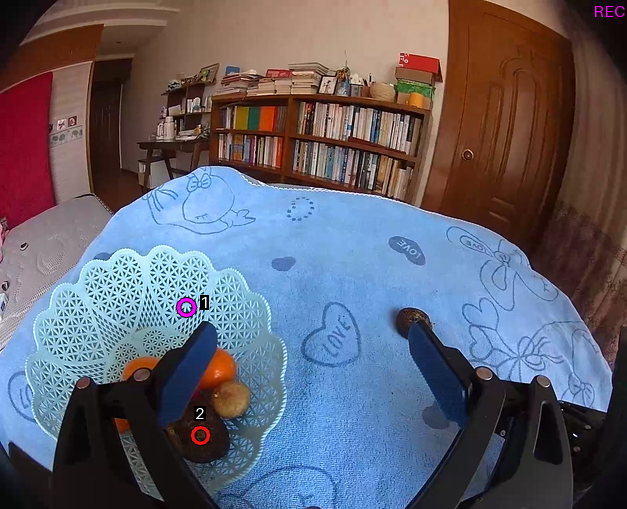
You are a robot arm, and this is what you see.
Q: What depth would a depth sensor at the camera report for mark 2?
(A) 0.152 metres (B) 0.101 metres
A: (B)
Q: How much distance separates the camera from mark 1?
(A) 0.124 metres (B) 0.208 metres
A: (B)
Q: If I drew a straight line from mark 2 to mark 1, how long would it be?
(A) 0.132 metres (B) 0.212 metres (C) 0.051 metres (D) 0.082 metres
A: (A)
